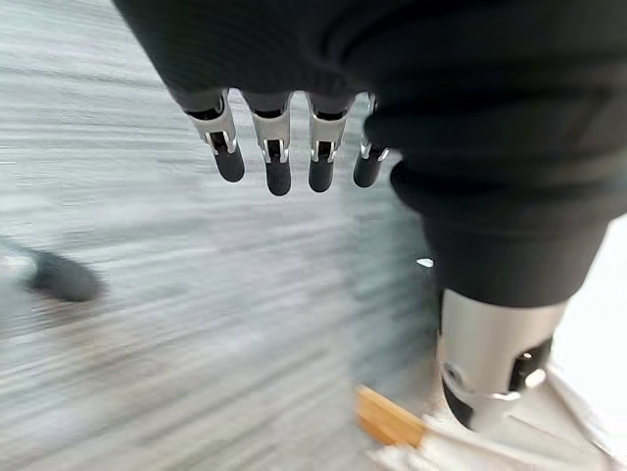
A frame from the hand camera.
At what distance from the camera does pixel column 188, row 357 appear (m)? 0.621 meters
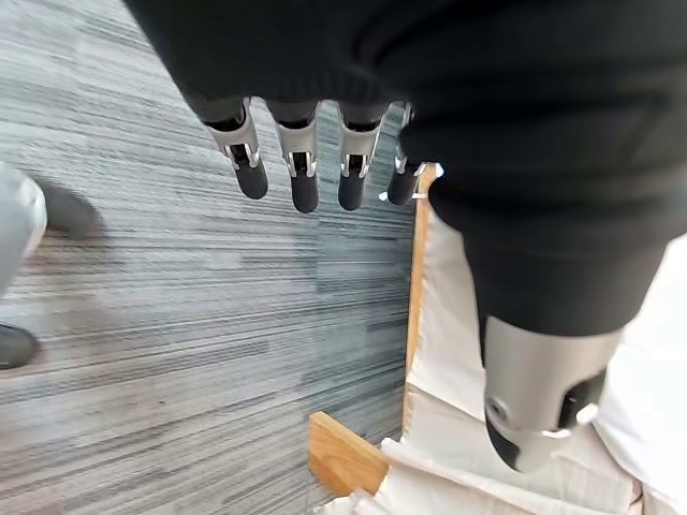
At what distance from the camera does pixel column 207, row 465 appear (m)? 0.623 meters
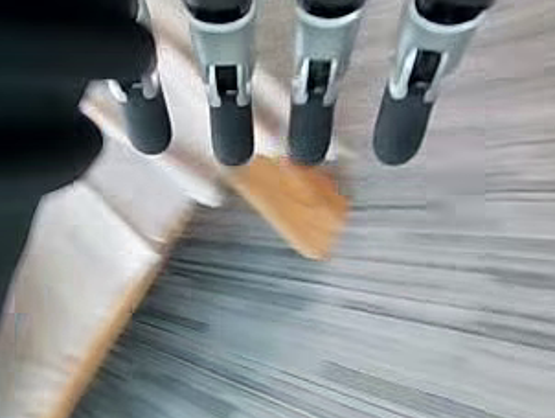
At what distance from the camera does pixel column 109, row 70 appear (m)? 0.065 meters
